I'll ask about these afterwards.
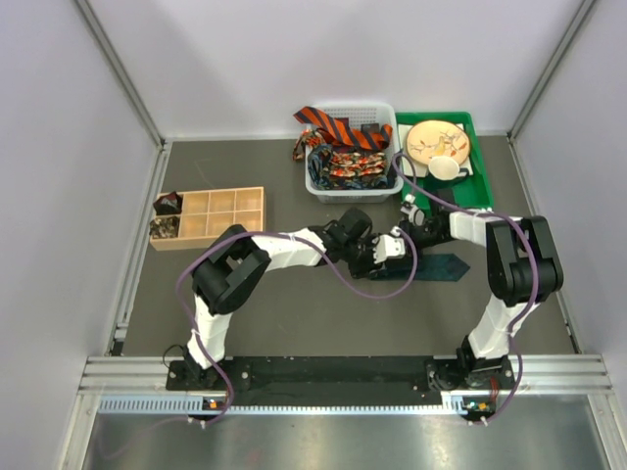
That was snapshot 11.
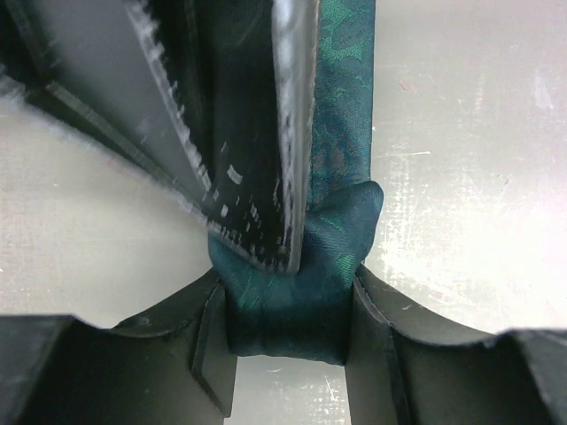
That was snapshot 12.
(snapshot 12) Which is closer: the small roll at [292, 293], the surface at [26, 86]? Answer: The surface at [26, 86] is nearer the lens.
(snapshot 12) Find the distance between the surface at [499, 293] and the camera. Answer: It's roughly 147mm from the lens.
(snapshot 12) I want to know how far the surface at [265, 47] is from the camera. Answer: Its depth is about 63mm.
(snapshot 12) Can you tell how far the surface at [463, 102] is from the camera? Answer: About 142mm.
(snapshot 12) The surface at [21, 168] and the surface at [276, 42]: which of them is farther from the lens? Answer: Looks like the surface at [21, 168].
